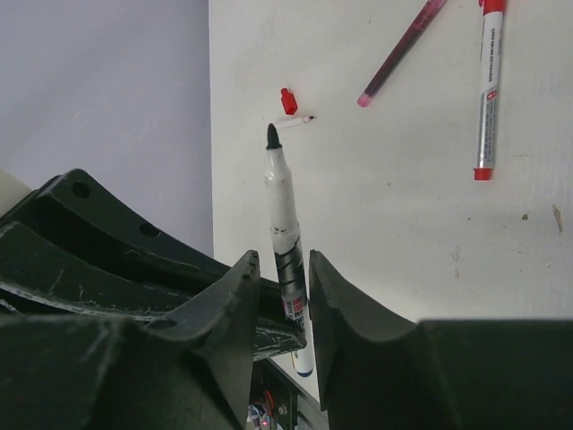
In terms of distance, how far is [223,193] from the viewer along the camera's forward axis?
659 mm

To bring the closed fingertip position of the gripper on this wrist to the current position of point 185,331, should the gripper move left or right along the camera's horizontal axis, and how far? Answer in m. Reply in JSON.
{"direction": "left", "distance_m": 0.018}

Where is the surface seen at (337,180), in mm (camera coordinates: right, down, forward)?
(50, -38, 356)

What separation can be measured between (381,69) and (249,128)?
289mm

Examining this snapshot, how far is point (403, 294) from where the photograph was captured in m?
0.29

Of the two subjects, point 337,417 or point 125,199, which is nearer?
point 337,417

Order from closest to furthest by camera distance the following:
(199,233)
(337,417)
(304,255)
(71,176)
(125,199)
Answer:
(337,417)
(71,176)
(304,255)
(125,199)
(199,233)

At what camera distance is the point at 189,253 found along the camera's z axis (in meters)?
0.16

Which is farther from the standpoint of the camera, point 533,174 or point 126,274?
point 533,174

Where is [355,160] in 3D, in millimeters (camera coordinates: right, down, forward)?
(64, -54, 330)

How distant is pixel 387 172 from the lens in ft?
0.97

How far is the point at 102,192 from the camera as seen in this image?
0.15m

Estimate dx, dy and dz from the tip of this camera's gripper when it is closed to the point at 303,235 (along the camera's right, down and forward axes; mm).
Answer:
(21, 3, 267)

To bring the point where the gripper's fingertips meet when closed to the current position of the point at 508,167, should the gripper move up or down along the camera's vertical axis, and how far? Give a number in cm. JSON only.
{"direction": "up", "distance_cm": 4.8}

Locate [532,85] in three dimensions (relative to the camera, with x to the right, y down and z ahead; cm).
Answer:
(14.0, -7.5, 19.7)

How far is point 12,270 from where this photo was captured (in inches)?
4.58

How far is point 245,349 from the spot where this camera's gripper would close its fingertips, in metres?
0.05

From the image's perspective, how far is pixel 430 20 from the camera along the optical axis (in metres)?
0.25

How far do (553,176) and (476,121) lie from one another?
5.9 cm

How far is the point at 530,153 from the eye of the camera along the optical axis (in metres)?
0.20

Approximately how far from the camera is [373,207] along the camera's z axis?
313 millimetres

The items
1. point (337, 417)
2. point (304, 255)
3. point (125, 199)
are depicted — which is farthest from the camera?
point (125, 199)

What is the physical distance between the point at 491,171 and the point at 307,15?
0.921 feet

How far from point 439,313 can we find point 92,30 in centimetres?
75.7

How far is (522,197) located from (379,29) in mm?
186

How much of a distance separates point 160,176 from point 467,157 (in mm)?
644

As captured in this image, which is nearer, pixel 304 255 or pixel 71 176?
pixel 71 176
